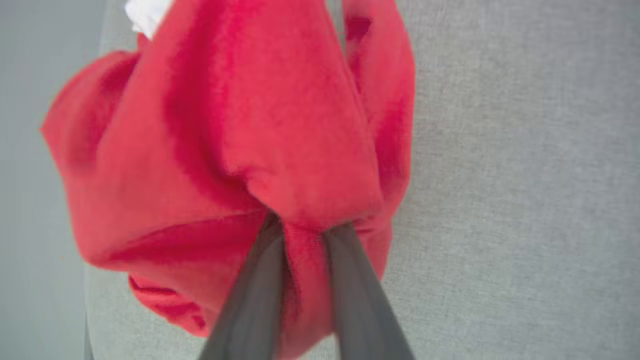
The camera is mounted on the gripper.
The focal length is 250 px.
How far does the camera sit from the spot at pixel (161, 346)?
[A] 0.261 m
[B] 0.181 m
[B]
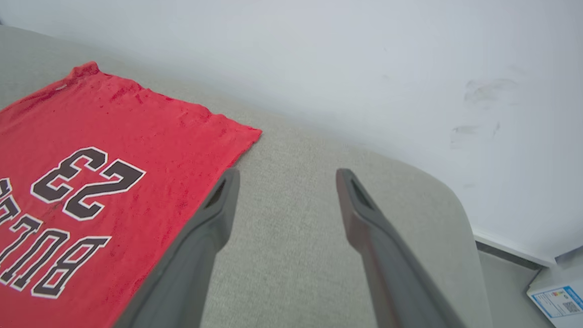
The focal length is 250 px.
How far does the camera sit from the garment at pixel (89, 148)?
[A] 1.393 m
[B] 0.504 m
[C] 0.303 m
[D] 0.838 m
[C]
